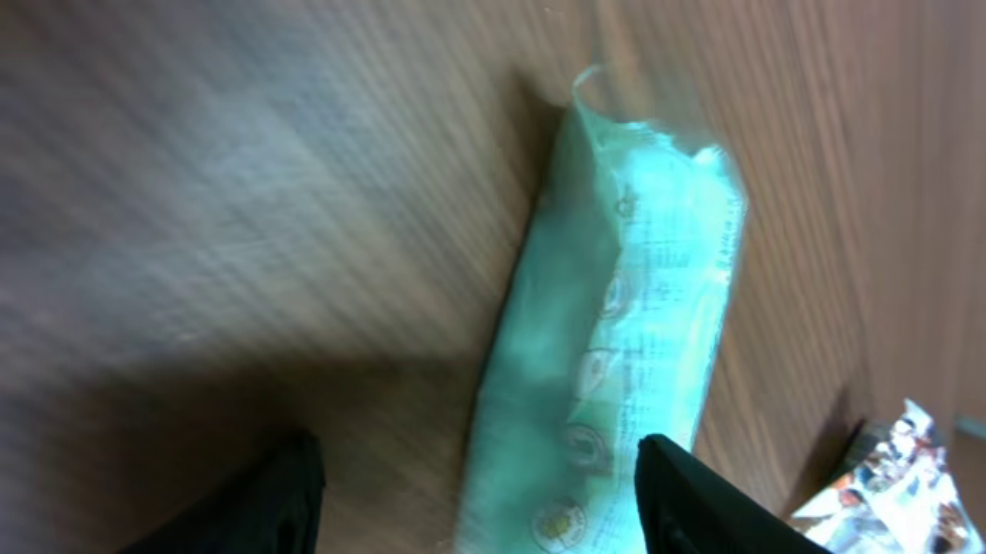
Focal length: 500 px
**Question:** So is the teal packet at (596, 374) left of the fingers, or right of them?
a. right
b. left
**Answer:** a

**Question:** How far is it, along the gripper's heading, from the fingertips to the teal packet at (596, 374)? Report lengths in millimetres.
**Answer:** 19 millimetres

